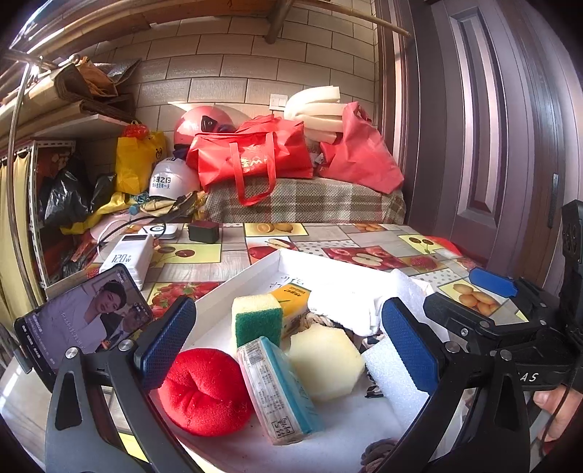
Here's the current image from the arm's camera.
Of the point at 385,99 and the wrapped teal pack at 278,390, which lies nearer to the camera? wrapped teal pack at 278,390
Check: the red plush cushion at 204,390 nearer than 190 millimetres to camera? yes
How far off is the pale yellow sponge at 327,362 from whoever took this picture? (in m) 0.156
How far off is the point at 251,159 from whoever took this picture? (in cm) 65.6
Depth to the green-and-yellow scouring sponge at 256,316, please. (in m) 0.173
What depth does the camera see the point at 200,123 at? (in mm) 680
